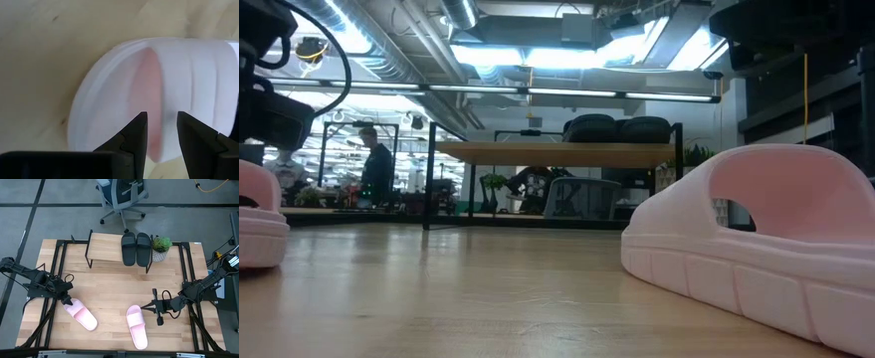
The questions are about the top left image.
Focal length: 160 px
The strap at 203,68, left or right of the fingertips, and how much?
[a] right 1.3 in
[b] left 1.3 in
a
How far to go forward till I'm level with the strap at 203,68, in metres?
0.019 m
